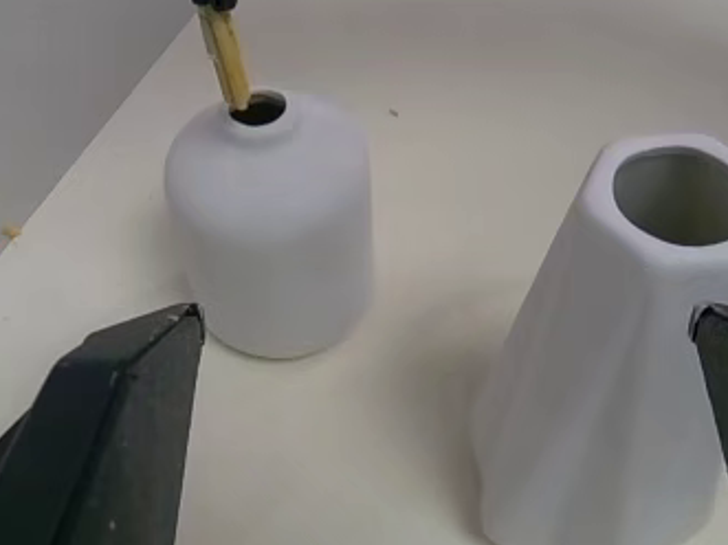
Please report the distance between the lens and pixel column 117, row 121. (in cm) 42.5
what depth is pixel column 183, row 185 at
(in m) 0.281
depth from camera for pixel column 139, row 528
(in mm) 76
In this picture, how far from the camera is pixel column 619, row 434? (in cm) 21.2
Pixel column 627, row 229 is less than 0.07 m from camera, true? no
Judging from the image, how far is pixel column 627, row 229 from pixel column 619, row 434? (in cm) 5.9
